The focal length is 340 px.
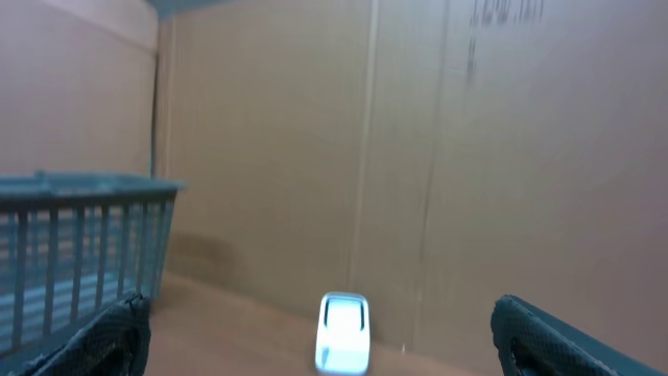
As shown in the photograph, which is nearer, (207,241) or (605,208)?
(605,208)

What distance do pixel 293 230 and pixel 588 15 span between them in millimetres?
653

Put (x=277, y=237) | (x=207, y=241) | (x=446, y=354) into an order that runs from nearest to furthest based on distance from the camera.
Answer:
(x=446, y=354), (x=277, y=237), (x=207, y=241)

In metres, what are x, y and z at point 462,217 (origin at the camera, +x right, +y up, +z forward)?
(0.234, -0.055, 0.599)

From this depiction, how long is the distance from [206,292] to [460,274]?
0.61 meters

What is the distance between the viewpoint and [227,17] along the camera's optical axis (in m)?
0.88

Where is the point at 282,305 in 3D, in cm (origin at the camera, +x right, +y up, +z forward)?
(-11.5, -28.0, 79.7)

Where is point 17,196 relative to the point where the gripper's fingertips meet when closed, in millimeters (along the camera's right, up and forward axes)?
(-434, 21, 369)

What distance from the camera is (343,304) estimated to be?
2.082 feet

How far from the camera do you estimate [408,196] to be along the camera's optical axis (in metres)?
0.65

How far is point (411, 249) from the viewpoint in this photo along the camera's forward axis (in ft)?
2.12

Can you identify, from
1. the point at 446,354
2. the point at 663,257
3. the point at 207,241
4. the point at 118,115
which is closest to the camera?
the point at 663,257

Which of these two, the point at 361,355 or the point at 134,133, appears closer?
the point at 361,355

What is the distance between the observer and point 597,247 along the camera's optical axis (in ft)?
1.66

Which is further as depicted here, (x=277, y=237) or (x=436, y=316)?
(x=277, y=237)

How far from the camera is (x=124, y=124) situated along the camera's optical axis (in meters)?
1.00

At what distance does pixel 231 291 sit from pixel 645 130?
880 millimetres

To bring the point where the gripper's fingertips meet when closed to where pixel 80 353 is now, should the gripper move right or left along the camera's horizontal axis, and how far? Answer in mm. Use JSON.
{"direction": "left", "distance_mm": 51}

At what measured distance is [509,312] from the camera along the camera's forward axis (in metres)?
0.09

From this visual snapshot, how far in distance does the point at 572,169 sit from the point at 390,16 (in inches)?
16.72

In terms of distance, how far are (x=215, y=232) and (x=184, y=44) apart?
0.54 m

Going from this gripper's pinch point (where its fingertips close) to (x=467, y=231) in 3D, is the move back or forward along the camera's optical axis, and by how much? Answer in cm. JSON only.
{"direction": "forward", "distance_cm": 50.2}

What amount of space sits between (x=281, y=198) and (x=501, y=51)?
0.53 m

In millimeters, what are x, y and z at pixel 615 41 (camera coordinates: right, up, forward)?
(416, 212, 490)

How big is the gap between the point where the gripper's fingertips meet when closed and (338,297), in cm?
58.5

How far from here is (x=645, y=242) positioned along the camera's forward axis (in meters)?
0.48

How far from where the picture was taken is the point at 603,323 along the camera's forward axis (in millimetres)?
504
